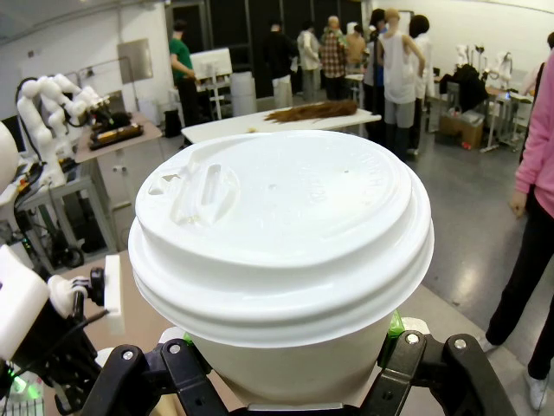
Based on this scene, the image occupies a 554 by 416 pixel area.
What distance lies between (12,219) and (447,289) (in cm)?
296.0

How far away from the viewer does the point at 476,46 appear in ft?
12.379

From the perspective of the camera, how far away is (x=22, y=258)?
1732 mm

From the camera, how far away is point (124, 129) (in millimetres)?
1907

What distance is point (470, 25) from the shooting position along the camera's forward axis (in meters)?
3.708

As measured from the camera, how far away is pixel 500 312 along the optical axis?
116.4 cm

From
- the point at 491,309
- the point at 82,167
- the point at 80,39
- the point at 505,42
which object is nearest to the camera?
the point at 491,309

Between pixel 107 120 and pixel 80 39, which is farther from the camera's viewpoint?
pixel 80 39

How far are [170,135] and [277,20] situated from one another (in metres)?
2.388

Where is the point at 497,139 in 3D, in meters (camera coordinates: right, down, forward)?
(3.309, -1.147, 3.828)

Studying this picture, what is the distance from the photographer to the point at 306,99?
509.3 centimetres

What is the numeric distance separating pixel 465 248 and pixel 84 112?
2.845 m

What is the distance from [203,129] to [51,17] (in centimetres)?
487.0

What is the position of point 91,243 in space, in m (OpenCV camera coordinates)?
(-1.420, 0.218, 2.115)

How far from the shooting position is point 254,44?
5.646 meters

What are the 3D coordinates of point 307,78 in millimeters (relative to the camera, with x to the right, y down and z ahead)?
(511, -2290, 4929)

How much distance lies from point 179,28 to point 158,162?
1826mm

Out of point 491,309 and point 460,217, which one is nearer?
point 491,309

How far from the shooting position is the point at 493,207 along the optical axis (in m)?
2.462

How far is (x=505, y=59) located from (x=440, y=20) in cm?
151.2

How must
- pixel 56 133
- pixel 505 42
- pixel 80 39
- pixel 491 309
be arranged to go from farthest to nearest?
pixel 80 39 > pixel 505 42 > pixel 56 133 > pixel 491 309

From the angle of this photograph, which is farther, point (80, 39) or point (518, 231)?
point (80, 39)

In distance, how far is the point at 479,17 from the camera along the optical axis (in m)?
3.516
